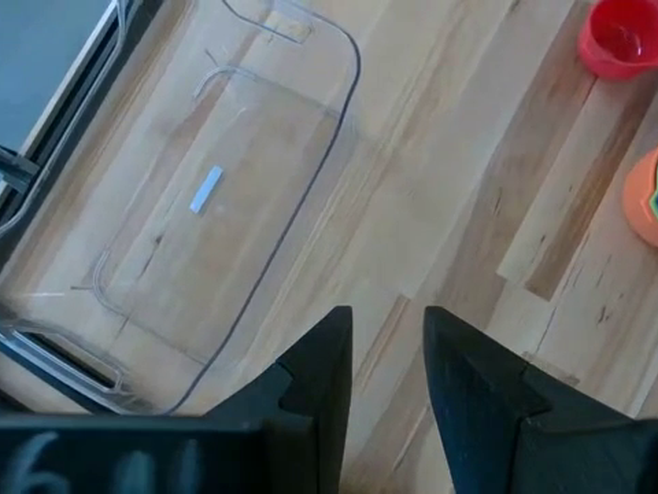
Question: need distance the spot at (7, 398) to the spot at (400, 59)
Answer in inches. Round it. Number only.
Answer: 17

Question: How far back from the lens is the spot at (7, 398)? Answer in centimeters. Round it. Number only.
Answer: 37

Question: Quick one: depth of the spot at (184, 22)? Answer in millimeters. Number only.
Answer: 399

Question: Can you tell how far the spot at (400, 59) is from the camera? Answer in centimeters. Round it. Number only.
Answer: 36

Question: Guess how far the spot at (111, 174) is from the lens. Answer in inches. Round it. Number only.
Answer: 15

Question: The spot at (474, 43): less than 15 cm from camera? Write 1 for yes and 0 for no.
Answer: 0

